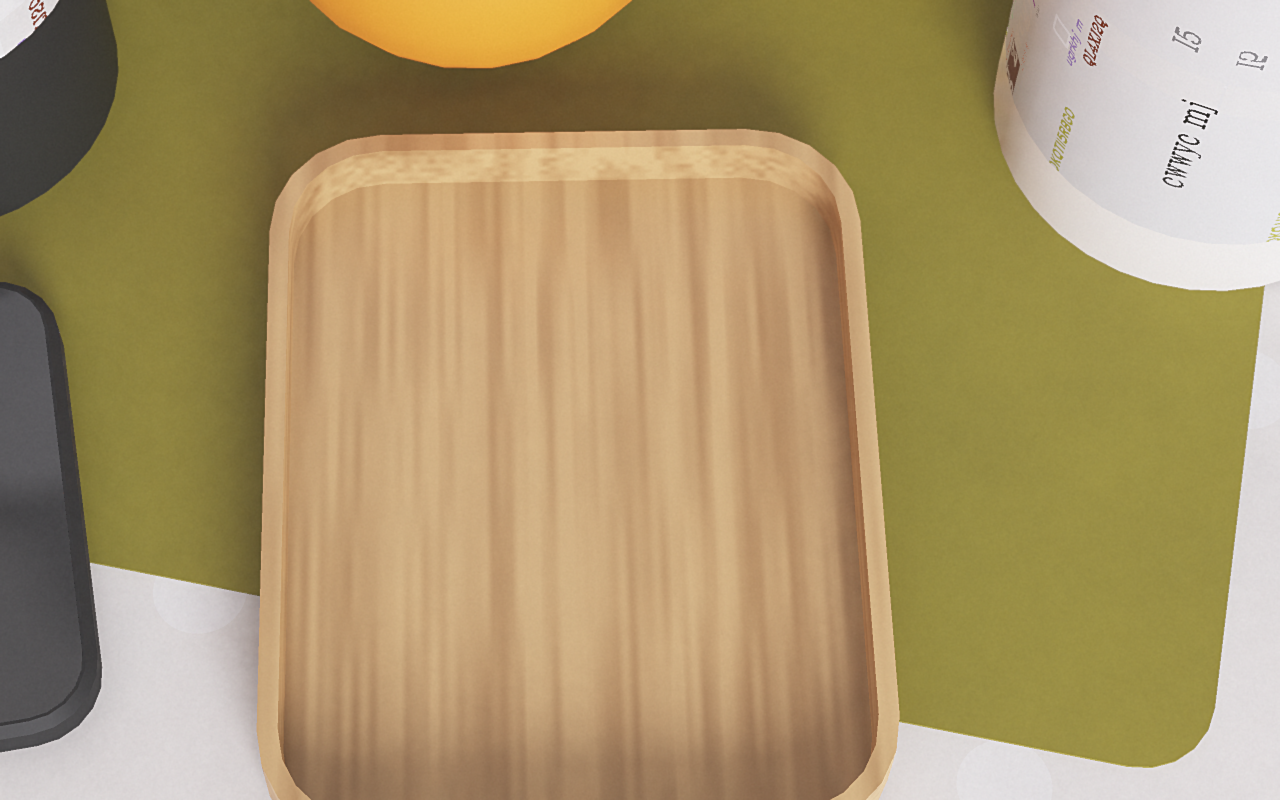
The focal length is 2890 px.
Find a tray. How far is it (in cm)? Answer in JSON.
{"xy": [572, 475], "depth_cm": 44.6}
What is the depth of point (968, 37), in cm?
48.7
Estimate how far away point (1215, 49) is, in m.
0.41
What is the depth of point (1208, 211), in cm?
44.5
